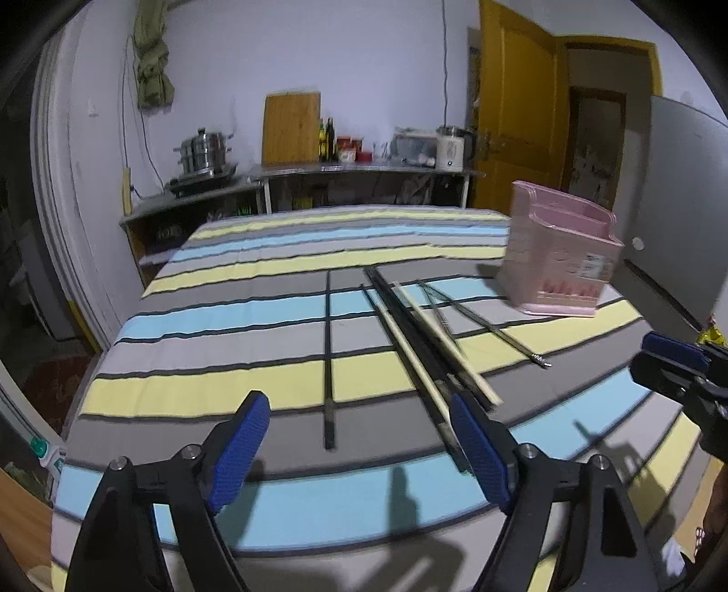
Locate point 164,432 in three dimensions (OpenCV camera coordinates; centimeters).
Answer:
(-15.2, 8.8, 16.4)

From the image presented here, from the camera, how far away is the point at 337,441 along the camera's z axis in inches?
6.88

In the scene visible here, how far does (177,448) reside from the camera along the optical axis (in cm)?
15.6

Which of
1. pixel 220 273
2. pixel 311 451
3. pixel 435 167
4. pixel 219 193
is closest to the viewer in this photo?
pixel 311 451

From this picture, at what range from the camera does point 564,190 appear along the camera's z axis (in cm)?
246.7

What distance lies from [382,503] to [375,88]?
1836 mm

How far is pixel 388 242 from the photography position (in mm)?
435

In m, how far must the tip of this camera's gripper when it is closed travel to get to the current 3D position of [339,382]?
0.089

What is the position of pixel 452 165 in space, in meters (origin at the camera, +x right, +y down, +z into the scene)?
(0.462, -0.763, 1.204)

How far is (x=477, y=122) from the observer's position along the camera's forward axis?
4.053ft

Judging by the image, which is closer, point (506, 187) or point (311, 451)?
point (311, 451)

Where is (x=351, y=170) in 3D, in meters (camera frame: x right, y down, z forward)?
(-0.043, -0.653, 1.124)

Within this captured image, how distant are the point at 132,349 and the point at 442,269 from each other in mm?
399

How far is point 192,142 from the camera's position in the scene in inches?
37.18

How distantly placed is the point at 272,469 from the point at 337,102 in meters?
1.735

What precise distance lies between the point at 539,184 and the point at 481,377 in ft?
6.400

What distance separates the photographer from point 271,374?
220mm

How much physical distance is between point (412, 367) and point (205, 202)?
1.330 meters

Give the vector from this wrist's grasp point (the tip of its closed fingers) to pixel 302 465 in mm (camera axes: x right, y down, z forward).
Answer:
(-37, 60, 28)

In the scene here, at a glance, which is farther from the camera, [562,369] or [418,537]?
[562,369]

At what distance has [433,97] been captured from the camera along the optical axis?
4.343 feet

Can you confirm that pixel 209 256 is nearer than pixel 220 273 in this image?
No

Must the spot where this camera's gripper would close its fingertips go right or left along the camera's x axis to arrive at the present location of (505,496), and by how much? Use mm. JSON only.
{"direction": "right", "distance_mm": 40}

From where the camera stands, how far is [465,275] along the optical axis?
0.354 m

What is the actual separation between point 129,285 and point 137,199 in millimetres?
451

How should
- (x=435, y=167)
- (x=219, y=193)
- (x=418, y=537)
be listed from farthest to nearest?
1. (x=435, y=167)
2. (x=219, y=193)
3. (x=418, y=537)

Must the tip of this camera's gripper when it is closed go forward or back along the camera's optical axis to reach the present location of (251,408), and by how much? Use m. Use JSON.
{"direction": "back", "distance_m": 0.034}
